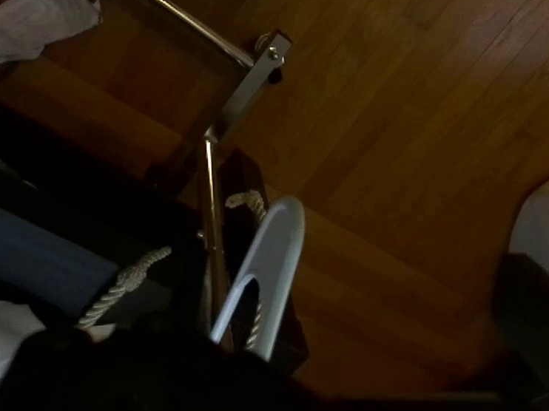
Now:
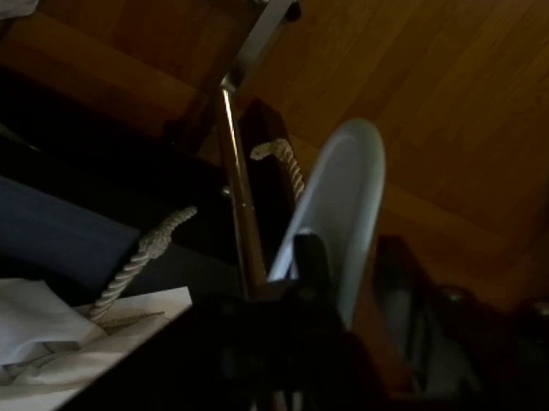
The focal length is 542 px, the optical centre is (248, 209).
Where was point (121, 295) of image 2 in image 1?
[96, 322]
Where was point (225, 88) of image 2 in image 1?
[208, 139]
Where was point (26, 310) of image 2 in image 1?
[8, 331]
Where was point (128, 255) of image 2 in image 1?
[106, 287]
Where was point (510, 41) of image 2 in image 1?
[471, 115]
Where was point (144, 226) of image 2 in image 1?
[123, 261]
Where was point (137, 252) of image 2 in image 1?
[115, 284]
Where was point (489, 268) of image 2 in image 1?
[448, 323]
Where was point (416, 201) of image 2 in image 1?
[381, 254]
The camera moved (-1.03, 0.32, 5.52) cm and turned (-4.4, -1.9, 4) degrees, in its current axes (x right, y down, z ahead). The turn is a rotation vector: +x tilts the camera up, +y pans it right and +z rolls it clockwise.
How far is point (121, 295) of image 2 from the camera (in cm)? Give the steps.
In image 1: (96, 322)
Lens distortion: small
Corrected for the turn = (96, 322) rotated by (4.4, 1.9, -4) degrees = (124, 288)
Shift in y = 288 - 295 = -7 px, too small to triangulate
Depth by eye: about 43.7 cm
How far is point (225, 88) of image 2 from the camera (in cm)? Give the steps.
In image 1: (208, 139)
Lens distortion: small
Corrected for the turn = (208, 139) rotated by (4.4, 1.9, -4) degrees = (219, 99)
Shift in y = 99 - 88 = 11 px
Pixels from centre = 99 - 209 = -110 px
Depth = (focal length * move down - pixels from centre * move ahead) / shift = (542 * 0.32 - (-110) * 5.52) / 11 = (173.44 - (-607.2)) / 11 = 780.64 / 11 = 71.0 cm
